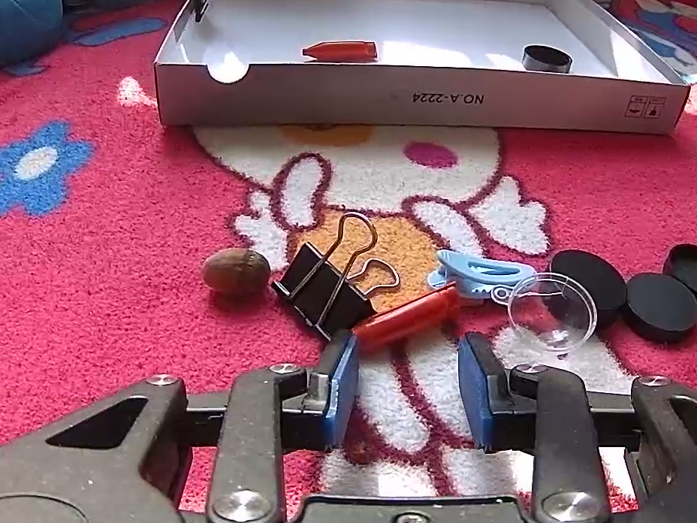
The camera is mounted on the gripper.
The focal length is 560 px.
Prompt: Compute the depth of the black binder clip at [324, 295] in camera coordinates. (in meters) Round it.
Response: 0.18

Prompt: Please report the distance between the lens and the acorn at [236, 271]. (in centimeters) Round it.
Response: 18

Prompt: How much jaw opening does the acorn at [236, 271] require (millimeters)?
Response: 17

